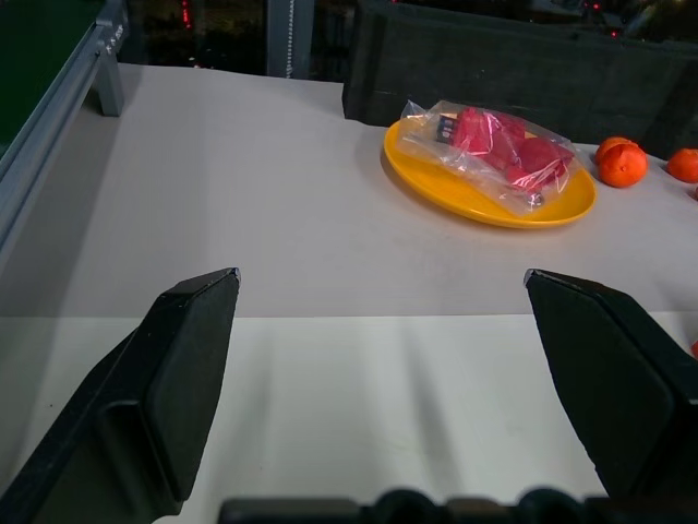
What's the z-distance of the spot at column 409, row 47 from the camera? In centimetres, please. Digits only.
37.4

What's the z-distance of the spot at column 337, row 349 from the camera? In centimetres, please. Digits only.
20.6

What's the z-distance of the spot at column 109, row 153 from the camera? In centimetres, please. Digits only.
30.3

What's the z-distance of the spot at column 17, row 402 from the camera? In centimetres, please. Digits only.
16.5

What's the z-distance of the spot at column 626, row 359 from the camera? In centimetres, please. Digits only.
6.8

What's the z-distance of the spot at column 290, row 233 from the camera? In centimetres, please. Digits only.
27.3

